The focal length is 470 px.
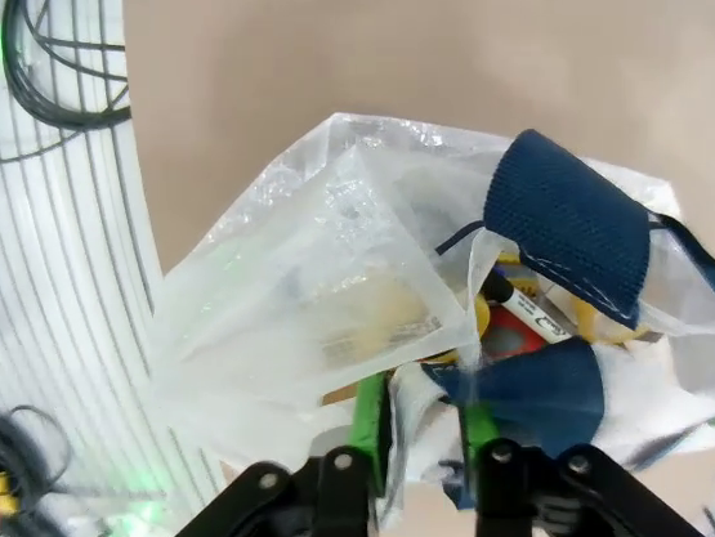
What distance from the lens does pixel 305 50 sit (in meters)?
0.252

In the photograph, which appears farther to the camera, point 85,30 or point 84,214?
point 84,214

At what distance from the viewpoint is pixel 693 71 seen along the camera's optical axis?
26.1 cm

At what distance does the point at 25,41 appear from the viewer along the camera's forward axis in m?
0.348

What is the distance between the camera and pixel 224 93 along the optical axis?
0.259m

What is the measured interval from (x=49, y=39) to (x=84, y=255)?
238 mm

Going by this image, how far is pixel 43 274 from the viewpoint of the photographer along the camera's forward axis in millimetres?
471

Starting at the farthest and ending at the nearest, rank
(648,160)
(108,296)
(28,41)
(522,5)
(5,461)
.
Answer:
(5,461)
(108,296)
(28,41)
(648,160)
(522,5)

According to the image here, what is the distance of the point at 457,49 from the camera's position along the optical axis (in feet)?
0.838

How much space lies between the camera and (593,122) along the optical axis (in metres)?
0.276

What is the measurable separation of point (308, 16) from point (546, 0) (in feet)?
0.482

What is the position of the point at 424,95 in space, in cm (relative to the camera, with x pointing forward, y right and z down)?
(26.6, 3.9, -10.4)

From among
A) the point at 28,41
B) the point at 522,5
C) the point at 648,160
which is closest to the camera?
the point at 522,5

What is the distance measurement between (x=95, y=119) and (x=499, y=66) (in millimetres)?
367

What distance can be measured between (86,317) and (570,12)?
0.567m

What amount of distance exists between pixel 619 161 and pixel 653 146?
34 millimetres

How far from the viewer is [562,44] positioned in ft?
0.835

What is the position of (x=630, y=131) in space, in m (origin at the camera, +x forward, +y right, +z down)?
(0.279, 0.189, -0.098)

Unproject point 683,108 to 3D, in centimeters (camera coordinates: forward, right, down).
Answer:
(27.3, 23.9, -12.2)

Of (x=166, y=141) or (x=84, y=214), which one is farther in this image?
(x=84, y=214)

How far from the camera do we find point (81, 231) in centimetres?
44.6

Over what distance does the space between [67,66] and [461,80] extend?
0.376 meters
